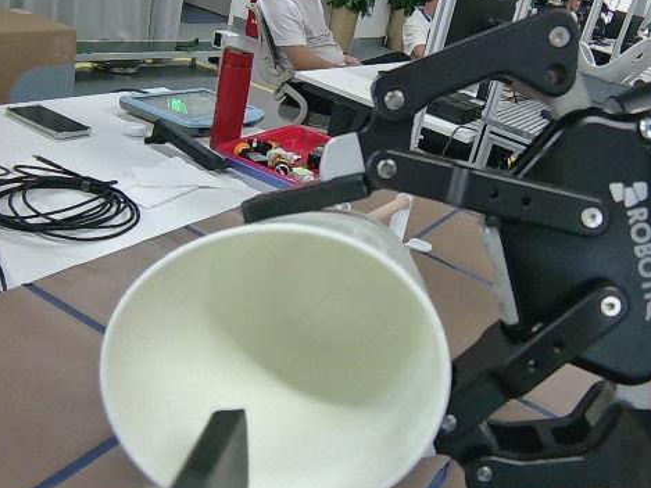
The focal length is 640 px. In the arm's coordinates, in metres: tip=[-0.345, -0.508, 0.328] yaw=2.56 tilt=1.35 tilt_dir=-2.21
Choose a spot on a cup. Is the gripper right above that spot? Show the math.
Cup: at (296, 319)
Going straight down, the gripper lands: below the image
Offset right in the image ~ -0.042 m
Offset up in the image ~ 0.057 m
Image right, in the arm's axes = (cos(yaw), sin(yaw)) = (cos(2.56), sin(2.56)) = (-0.836, 0.549)
Image up, in the arm's axes = (-sin(yaw), cos(yaw)) = (-0.549, -0.836)
Move = offset right * image right + offset up * image up = -0.042 * (-0.836, 0.549) + 0.057 * (-0.549, -0.836) = (0.004, -0.071) m
New position = tip + move = (-0.345, -0.508) + (0.004, -0.071) = (-0.341, -0.579) m
Length of the move = sqrt(0.004**2 + (-0.071)**2) = 0.071 m
Lined up (within 0.02 m)? 0.071 >= 0.02, so no
